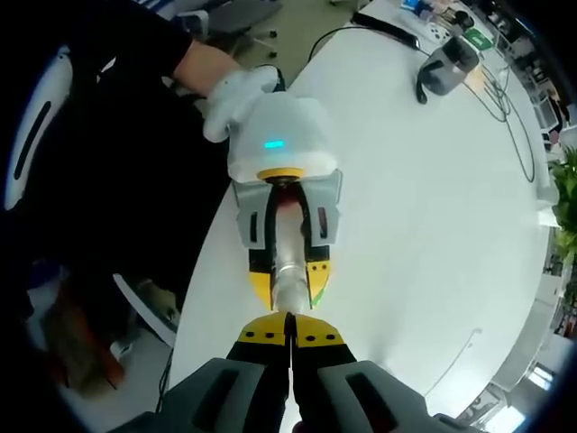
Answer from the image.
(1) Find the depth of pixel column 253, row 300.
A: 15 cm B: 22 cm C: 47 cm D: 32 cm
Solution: B: 22 cm
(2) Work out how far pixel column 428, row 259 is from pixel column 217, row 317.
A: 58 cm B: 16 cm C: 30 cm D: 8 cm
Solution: C: 30 cm
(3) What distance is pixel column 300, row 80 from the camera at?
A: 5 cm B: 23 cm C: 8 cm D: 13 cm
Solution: B: 23 cm
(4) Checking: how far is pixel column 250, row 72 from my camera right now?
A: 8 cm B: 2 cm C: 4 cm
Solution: A: 8 cm
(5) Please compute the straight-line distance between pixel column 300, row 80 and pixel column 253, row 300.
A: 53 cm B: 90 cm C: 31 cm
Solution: C: 31 cm
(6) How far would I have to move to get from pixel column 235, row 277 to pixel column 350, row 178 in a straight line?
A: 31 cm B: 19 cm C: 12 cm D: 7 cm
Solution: B: 19 cm
